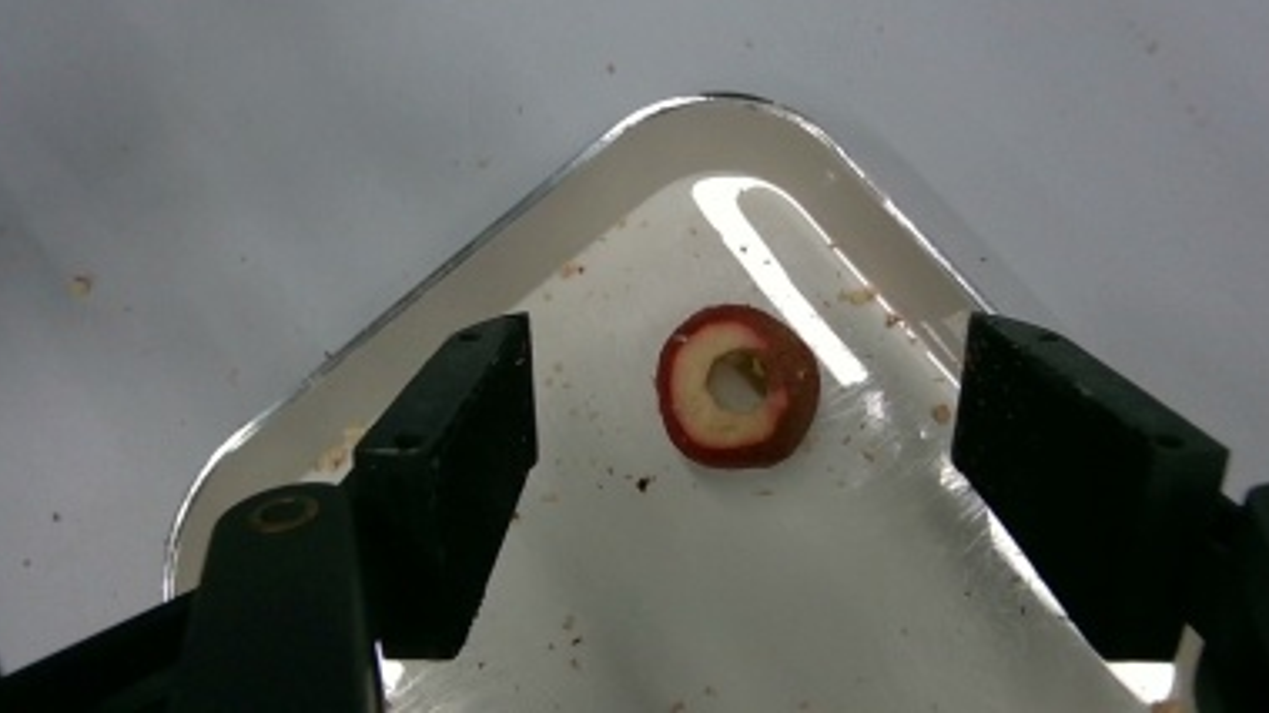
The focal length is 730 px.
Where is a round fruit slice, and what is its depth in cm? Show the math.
Position in the image: (738, 379)
Opposite edges: (657, 386), (818, 386)
Size in the image = 818 − 657 = 161 px
Physical size ≈ 2.7 cm
Distance = focal length × physical size / size in the image = 730 × 2.7 / 161 = 12.2 cm
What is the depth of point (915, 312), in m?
0.136
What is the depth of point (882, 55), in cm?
15.1
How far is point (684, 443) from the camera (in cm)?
12.3
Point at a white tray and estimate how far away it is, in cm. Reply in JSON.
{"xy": [815, 584], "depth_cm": 13.2}
